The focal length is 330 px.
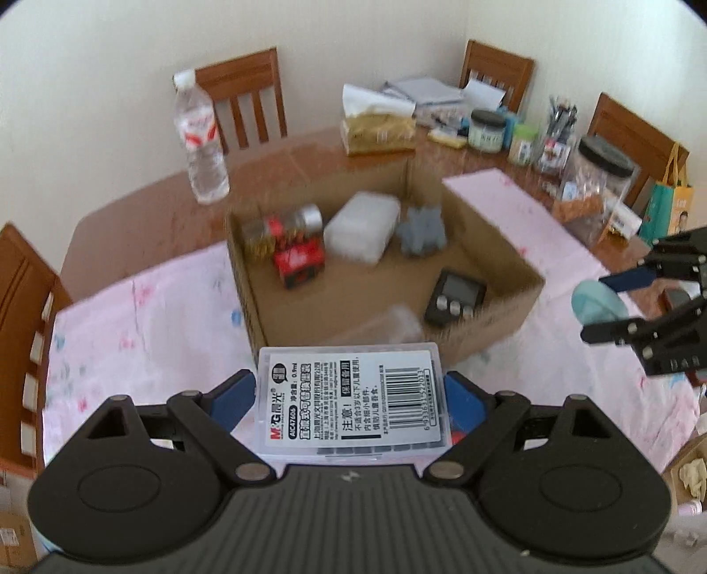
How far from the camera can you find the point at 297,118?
1.211 meters

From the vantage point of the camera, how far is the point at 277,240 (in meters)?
0.350

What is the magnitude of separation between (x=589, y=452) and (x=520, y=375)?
259mm

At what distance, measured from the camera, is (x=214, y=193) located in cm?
48.6

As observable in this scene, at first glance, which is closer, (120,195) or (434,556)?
(434,556)

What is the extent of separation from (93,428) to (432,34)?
1.689 metres

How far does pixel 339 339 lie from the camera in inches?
10.03

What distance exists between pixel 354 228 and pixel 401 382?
0.232m

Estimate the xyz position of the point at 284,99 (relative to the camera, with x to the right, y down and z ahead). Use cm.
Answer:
(-26.0, -78.8, 112.6)

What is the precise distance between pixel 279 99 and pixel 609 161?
1.118m

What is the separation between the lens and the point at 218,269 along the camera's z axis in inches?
15.23

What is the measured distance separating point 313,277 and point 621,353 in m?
0.375

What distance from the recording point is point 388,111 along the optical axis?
52.2cm

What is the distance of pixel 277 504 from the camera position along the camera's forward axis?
0.162ft

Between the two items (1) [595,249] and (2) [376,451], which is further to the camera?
(1) [595,249]

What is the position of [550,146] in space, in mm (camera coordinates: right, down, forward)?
(368, -275, 475)

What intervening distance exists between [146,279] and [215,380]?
0.199m

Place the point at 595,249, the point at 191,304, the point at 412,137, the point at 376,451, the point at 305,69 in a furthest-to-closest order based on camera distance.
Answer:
1. the point at 305,69
2. the point at 412,137
3. the point at 595,249
4. the point at 191,304
5. the point at 376,451

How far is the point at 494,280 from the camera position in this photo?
12.94 inches

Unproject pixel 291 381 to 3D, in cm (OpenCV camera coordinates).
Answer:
(-2.6, 3.7, 14.1)

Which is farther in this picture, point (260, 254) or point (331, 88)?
point (331, 88)

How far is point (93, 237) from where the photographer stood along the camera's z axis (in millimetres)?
469

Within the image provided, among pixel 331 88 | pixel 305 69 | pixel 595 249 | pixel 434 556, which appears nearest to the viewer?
pixel 434 556
